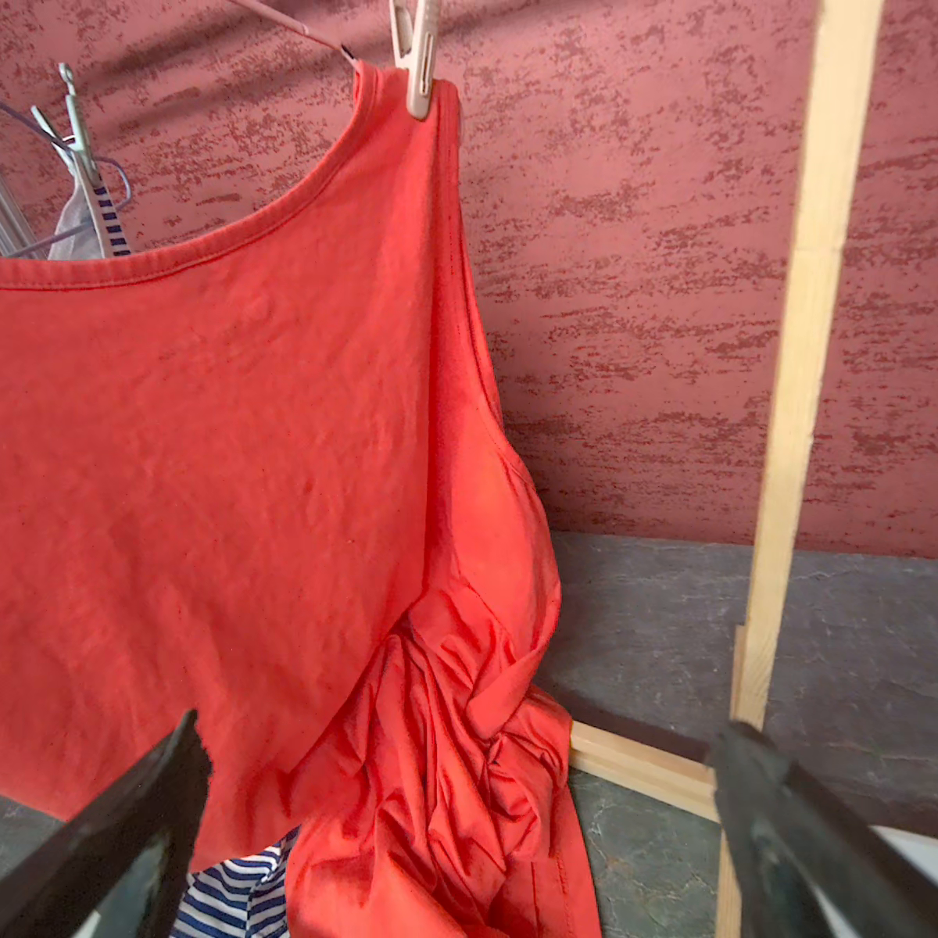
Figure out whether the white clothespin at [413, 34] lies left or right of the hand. Left.
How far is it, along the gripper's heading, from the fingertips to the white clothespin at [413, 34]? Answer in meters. Approx. 0.292m.
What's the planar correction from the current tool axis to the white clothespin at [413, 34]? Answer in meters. 0.025m to the left / 0.154m up.
